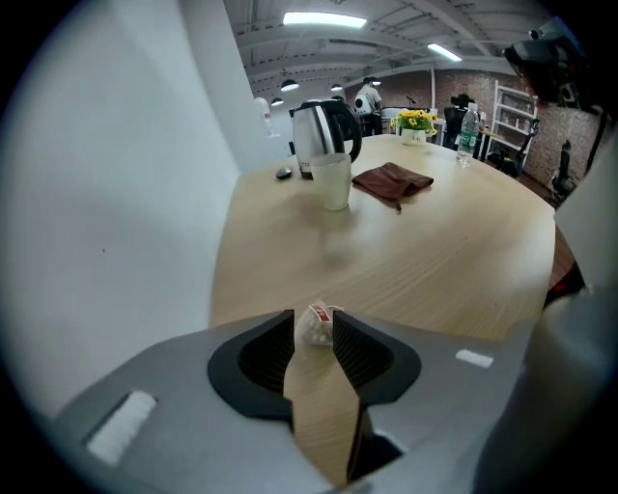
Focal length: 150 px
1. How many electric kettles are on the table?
One
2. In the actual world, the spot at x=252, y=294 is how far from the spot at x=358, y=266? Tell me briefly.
Estimated: 15.5 cm.
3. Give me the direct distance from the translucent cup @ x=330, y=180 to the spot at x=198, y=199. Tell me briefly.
Roughly 30.8 cm in a straight line.
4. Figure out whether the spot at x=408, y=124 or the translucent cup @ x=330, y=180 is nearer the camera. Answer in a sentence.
Pretty sure it's the translucent cup @ x=330, y=180.
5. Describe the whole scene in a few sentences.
A gripper with black fingers is over a light wooden table, with a small tea bag between its fingertips. Further along the table are a kettle, a translucent cup, a folded brown cloth, a clear bottle and a pot of yellow flowers. Behind it is a large room with a brick wall, white shelves and ceiling lights.
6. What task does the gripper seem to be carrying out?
It seems to be picking up or moving a tea bag, perhaps to make tea.
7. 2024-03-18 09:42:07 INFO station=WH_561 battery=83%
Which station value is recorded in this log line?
WH_561
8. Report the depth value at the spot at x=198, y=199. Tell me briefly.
Around 29.2 cm.
